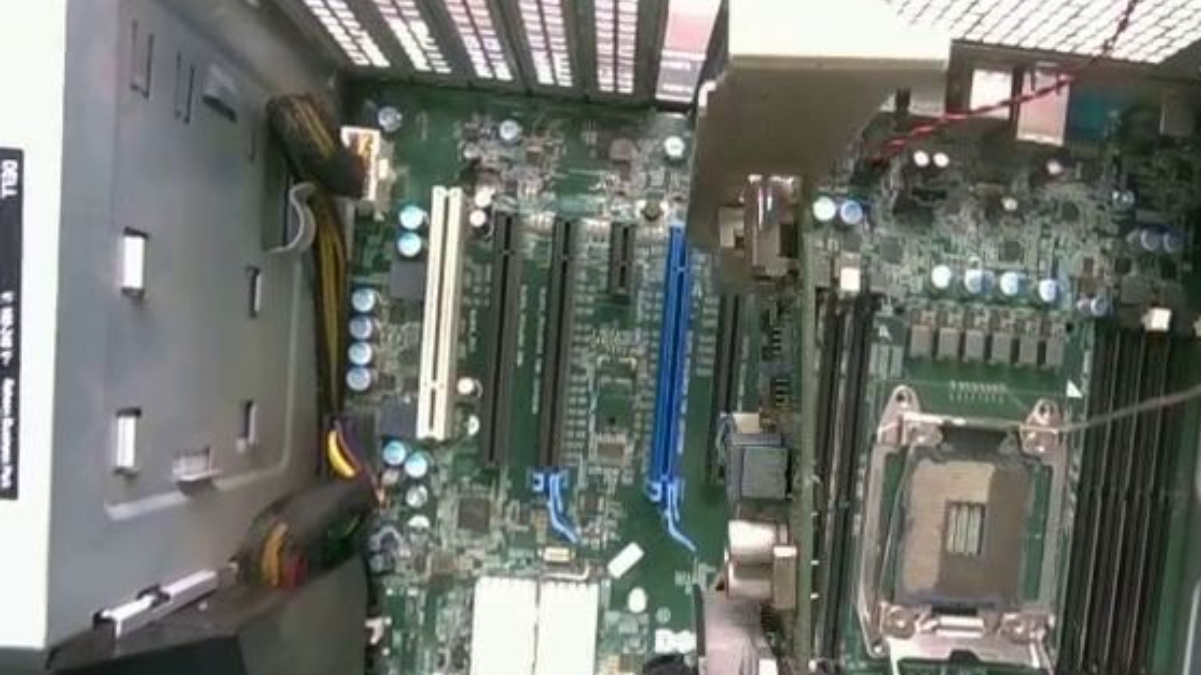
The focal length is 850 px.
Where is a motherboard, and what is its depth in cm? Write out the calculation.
Pixel: (563, 378)
Edges: (375, 445), (1188, 455)
Size in the image = √((1188 − 375)² + (455 − 445)²) = 813 px
Real size ≈ 30.7 cm
Distance from the camera = focal length × real size ÷ size in the image = 850 × 30.7 ÷ 813 = 32.1 cm
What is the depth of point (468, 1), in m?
0.228
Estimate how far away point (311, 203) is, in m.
0.266
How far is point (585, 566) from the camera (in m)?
0.310
